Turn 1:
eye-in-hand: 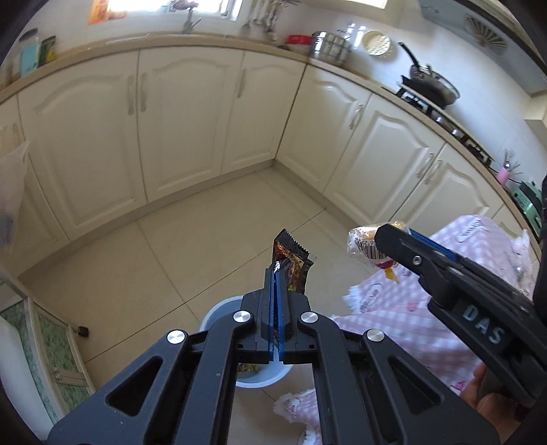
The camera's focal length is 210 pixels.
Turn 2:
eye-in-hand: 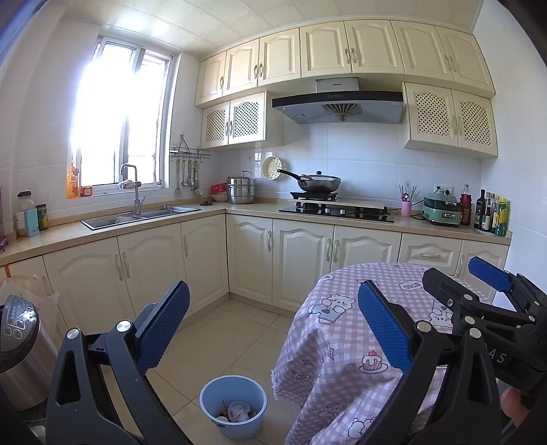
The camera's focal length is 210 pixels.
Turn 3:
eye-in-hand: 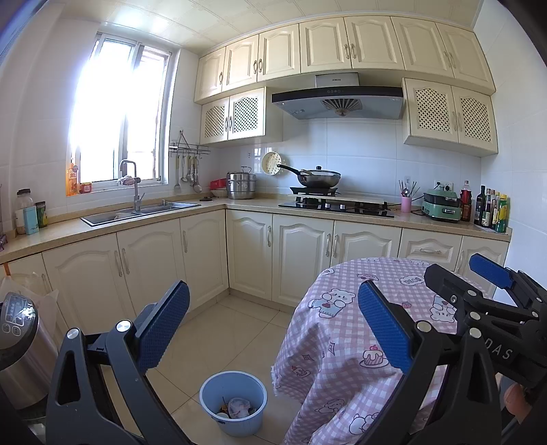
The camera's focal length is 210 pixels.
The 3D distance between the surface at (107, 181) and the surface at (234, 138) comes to 113 cm.
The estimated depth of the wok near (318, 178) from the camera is 141 cm.
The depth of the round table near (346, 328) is 36 cm.
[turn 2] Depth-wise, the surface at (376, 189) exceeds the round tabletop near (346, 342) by 121 cm.
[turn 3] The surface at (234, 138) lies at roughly 173 cm from the camera.
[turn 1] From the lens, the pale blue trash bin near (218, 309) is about 49 cm away.
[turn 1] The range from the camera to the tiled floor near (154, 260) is 76 cm.
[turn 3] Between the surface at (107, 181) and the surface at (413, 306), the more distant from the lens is the surface at (107, 181).
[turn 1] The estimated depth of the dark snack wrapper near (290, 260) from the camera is 15 cm.
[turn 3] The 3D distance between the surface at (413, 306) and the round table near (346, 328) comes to 20 cm.
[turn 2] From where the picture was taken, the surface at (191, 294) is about 132 cm away.
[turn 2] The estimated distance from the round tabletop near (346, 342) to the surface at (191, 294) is 124 cm.
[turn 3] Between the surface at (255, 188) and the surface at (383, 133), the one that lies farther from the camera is the surface at (255, 188).
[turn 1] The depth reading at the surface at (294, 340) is 7 cm.
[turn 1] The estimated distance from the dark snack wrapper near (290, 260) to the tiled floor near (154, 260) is 80 cm.
